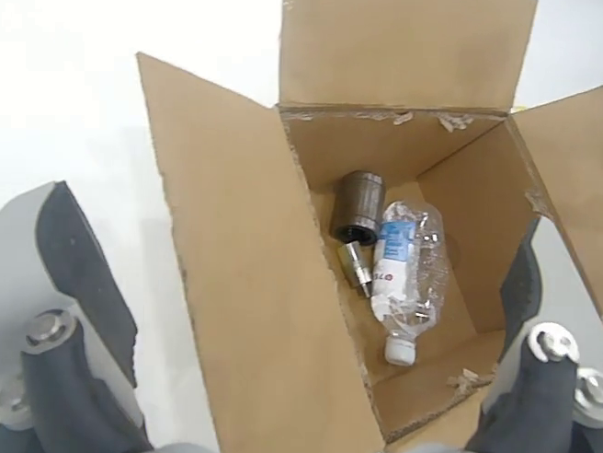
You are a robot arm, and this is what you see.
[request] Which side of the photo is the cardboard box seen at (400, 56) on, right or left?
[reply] right
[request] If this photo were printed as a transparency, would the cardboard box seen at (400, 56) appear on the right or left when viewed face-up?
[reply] right
